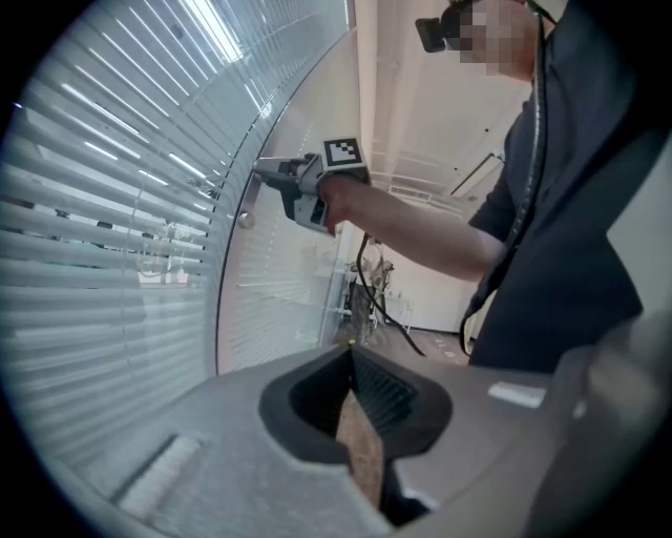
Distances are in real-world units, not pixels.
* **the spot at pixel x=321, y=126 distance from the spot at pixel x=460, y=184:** 104 in
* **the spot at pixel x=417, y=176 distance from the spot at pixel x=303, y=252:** 133 in
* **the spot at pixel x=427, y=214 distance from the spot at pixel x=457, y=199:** 156 in
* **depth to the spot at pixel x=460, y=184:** 80 in
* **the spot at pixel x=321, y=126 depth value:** 20 in
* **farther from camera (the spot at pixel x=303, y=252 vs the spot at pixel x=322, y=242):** the spot at pixel x=322, y=242
